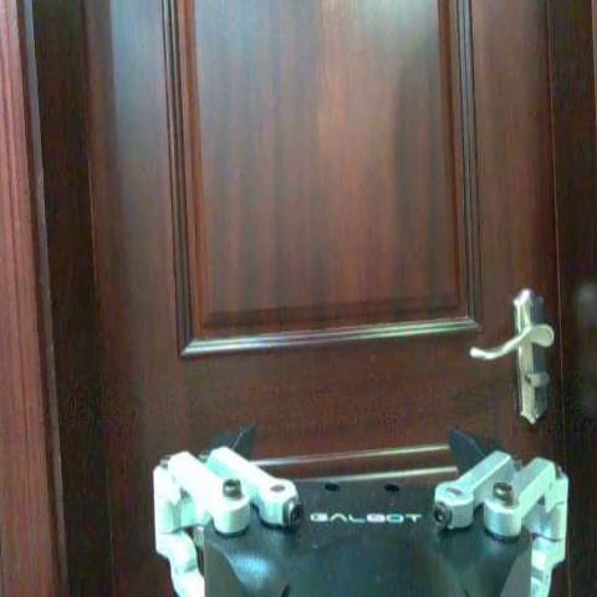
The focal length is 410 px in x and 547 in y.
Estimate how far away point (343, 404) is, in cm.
63.2
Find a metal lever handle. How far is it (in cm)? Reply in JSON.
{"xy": [539, 335], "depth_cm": 58.4}
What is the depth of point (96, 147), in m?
0.623
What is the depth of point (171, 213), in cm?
63.2
